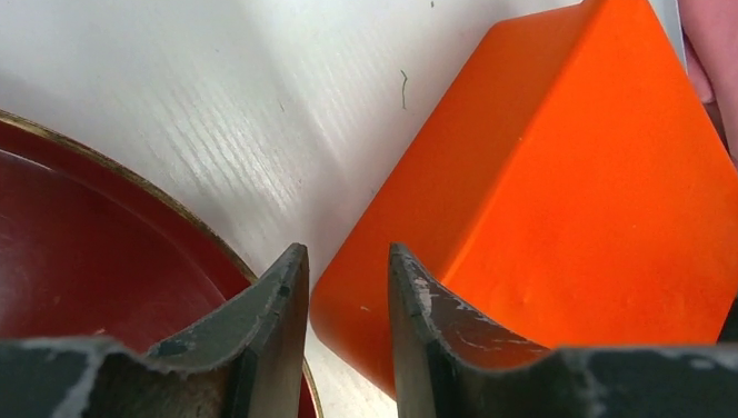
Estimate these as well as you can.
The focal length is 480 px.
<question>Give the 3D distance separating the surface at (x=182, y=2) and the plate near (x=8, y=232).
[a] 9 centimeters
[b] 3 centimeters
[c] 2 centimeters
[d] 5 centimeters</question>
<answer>a</answer>
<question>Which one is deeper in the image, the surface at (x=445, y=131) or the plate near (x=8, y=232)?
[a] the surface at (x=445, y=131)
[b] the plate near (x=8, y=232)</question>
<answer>a</answer>
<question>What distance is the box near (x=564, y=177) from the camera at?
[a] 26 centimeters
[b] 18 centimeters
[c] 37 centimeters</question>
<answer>b</answer>
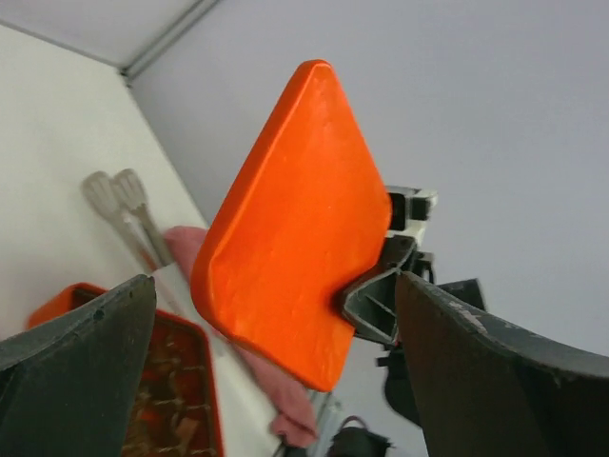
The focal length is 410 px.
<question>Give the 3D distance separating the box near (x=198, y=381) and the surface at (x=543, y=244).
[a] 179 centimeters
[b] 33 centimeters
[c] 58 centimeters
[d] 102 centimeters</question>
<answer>c</answer>
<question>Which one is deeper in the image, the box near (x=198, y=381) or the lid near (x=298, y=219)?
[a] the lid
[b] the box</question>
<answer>b</answer>
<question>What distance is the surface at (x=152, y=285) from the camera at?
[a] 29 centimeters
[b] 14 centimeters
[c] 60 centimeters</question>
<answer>b</answer>
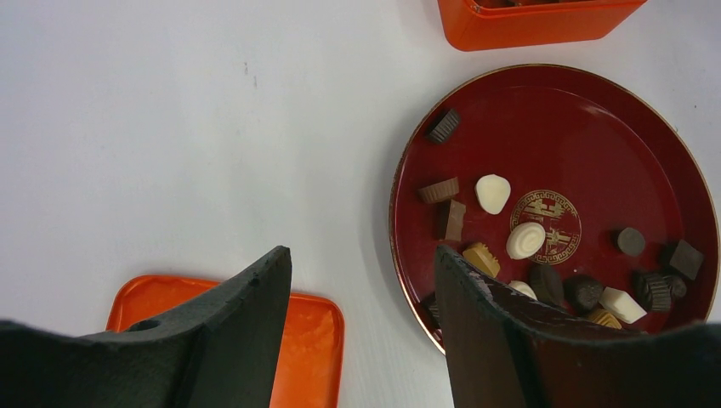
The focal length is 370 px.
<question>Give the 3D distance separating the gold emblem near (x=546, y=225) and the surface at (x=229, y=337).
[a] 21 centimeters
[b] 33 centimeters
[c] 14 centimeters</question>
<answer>b</answer>
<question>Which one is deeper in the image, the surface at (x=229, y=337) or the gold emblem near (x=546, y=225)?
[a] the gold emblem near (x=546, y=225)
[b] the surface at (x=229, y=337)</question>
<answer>a</answer>
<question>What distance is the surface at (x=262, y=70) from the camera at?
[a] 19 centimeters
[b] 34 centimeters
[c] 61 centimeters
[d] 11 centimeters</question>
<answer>b</answer>
